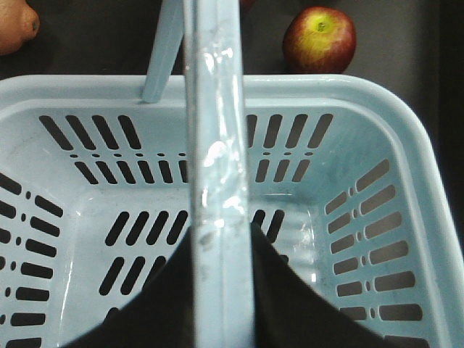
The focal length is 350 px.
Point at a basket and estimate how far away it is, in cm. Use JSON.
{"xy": [362, 87], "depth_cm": 21.8}
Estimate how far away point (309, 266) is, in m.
0.318
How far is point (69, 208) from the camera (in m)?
0.327
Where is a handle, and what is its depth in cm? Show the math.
Location: (218, 145)
Endpoints: (188, 175), (246, 172)
Span in pixels = sqrt((246 - 188)^2 + (175 - 172)^2) = 58 px
True span ≈ 1.4 cm
Depth = focal length * true span / span in pixels = 350 * 1.4 / 58 = 8.4 cm
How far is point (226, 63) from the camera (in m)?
0.092
